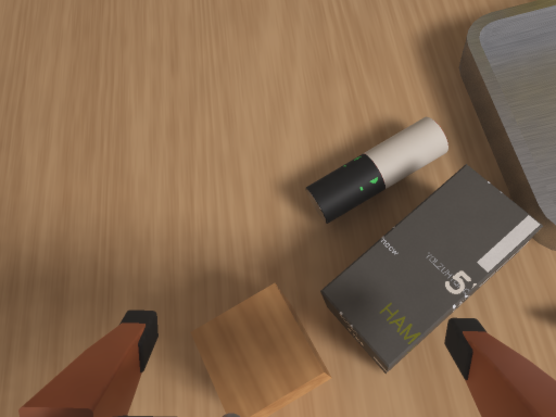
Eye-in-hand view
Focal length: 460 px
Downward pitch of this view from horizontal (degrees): 65
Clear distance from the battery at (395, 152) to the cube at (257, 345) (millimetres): 41
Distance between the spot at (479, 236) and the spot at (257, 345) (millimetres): 97
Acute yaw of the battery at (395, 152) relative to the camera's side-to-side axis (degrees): 29
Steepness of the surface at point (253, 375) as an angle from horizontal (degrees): 0
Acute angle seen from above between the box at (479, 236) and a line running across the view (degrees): 39
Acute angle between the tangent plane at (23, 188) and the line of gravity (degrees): 90
